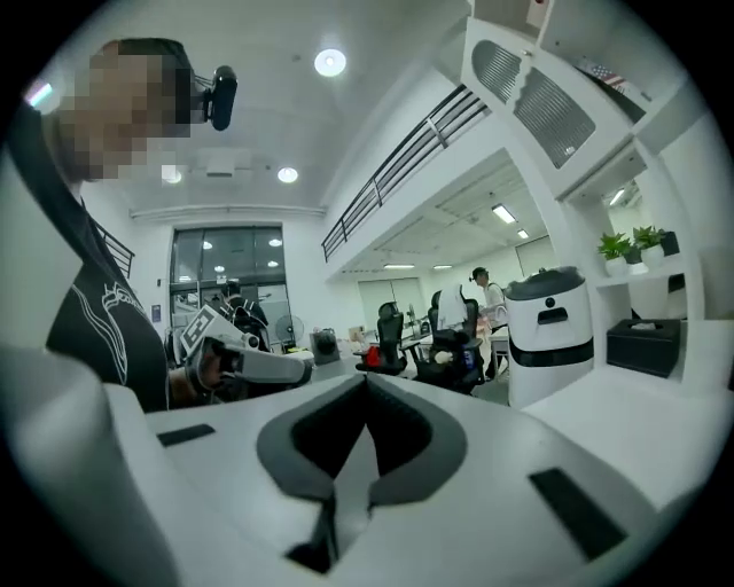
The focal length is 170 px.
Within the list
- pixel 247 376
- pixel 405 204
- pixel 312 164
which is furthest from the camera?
pixel 312 164

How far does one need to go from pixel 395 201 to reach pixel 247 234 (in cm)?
430.3

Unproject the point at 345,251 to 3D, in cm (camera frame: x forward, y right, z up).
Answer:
(398.9, -50.3, 93.5)

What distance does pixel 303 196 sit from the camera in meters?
4.56

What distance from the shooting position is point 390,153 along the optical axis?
8.779 feet

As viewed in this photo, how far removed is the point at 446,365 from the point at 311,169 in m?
4.93

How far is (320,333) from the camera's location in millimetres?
4283

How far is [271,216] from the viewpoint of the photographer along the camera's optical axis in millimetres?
4480

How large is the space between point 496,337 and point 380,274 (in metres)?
4.55

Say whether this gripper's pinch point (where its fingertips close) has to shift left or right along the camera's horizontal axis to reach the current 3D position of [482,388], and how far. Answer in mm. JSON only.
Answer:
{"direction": "right", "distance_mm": 1218}

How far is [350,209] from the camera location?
382.3 centimetres

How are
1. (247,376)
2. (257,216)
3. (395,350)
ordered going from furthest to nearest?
(257,216)
(395,350)
(247,376)

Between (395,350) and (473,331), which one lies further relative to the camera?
(395,350)

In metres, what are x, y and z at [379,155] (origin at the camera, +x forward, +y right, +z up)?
(2.917, 0.237, 2.712)

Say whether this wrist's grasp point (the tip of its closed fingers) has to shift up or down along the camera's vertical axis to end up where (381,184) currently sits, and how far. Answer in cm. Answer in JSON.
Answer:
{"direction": "up", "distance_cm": 208.4}

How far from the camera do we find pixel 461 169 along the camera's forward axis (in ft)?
5.27

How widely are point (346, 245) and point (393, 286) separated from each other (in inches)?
108.76

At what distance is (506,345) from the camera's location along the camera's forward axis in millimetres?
1523

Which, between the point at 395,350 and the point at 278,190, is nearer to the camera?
the point at 395,350

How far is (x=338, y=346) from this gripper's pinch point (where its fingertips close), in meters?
4.56

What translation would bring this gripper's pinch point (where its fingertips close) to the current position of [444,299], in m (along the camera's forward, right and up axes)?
(1.407, 0.720, -0.026)

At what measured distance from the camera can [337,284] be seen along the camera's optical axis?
5198 millimetres

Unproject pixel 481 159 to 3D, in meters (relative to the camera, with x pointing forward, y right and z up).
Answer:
(1.393, 1.230, 1.421)

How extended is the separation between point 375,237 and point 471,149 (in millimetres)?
2031

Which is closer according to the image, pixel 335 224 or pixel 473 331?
pixel 473 331

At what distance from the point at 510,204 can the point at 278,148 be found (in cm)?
517.0

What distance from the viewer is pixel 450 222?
3.16 m
